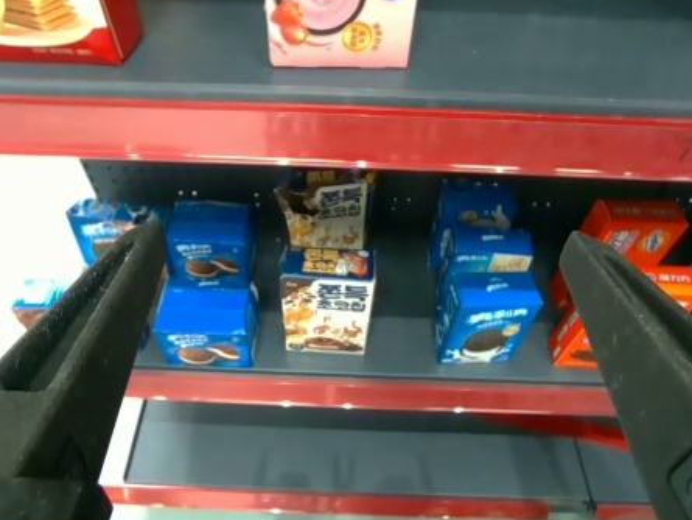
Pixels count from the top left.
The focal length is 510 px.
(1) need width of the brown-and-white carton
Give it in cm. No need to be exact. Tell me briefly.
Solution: Close to 10 cm.
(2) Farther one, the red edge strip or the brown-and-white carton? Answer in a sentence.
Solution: The brown-and-white carton is deeper.
